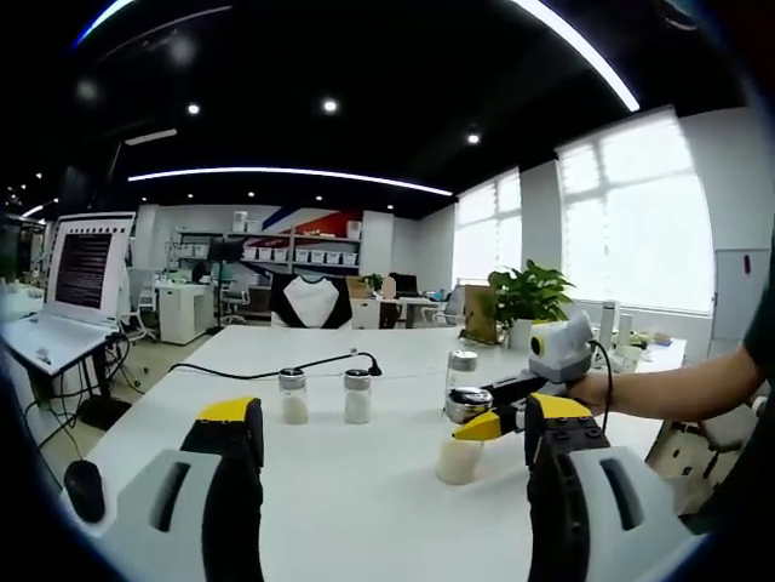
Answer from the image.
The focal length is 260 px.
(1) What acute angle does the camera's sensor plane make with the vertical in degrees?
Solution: 2 degrees.
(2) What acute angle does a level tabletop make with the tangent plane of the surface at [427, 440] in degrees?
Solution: 0 degrees.
